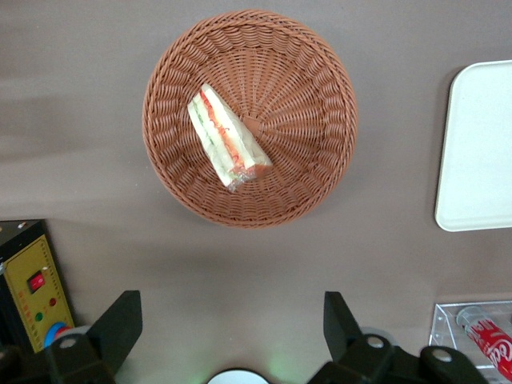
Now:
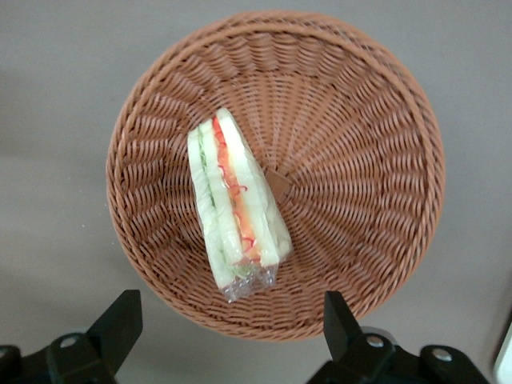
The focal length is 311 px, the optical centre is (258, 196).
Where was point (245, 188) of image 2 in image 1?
[227, 129]
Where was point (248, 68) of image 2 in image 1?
[214, 52]
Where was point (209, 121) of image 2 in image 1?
[198, 94]
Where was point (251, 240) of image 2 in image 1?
[237, 156]
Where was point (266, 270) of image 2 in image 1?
[249, 171]
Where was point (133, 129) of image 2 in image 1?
[153, 111]
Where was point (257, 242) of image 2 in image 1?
[240, 156]
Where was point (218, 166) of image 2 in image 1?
[210, 120]
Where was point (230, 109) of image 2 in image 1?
[209, 83]
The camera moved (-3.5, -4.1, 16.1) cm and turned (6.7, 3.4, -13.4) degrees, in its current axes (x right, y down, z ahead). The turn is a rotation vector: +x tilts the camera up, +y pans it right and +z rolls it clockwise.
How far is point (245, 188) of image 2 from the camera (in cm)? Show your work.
Same point in image 1: (227, 129)
Lens distortion: small
Corrected for the turn = (227, 129) rotated by (-6.7, -3.4, 13.4) degrees = (221, 158)
Parallax in y = 158 − 188 = -30 px
Pixels from centre = 158 − 196 = -38 px
Depth = (focal length × move down − pixels from centre × move ahead) ÷ parallax = (311 × (-4.1) − (-38) × 16.1) ÷ (-30) = (-1275.1 − (-611.8)) ÷ (-30) = -663.3 ÷ (-30) = 22.1 cm
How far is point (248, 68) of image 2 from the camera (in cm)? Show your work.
Same point in image 1: (214, 52)
Lens distortion: small
Corrected for the turn = (214, 52) rotated by (-6.7, -3.4, 13.4) degrees = (227, 85)
Parallax in x = 227 − 248 = -21 px
Pixels from centre = 227 − 258 = -31 px
Depth = (focal length × move right − pixels from centre × move ahead) ÷ parallax = (311 × (-3.5) − (-31) × 16.1) ÷ (-21) = (-1088.5 − (-499.1)) ÷ (-21) = -589.4 ÷ (-21) = 28.1 cm
